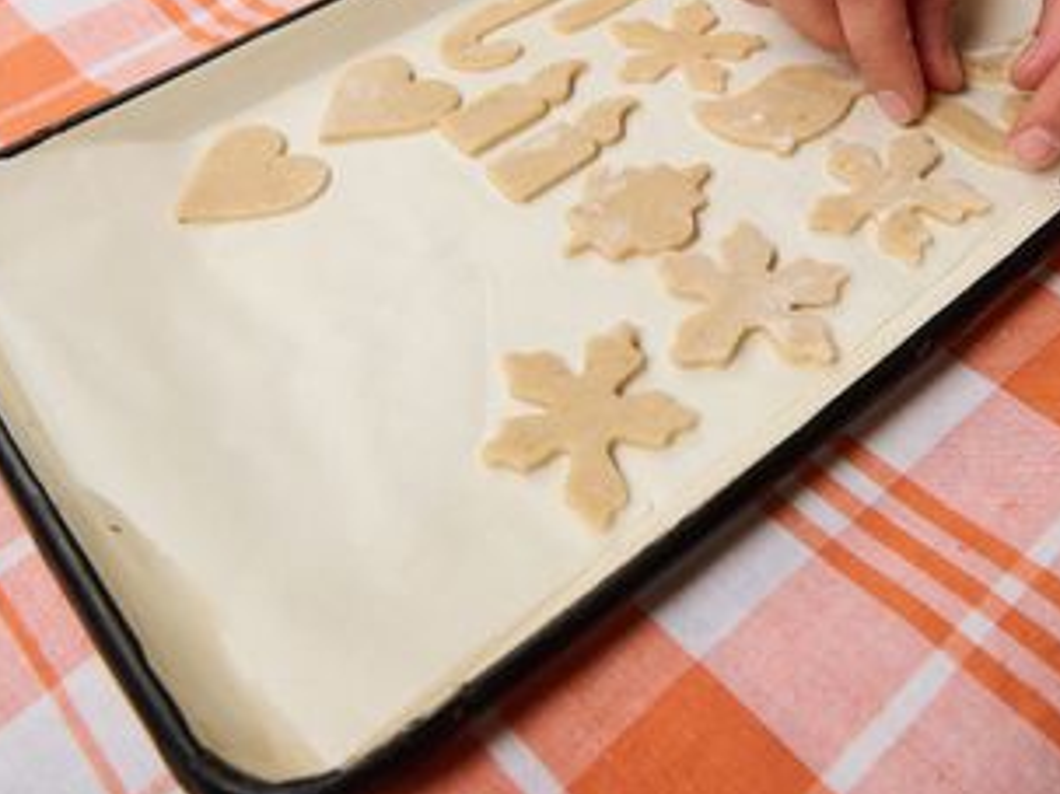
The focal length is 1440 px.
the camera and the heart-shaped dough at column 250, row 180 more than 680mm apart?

no

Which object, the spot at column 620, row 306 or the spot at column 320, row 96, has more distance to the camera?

spot at column 320, row 96

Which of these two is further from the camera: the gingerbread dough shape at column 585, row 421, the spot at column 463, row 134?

spot at column 463, row 134

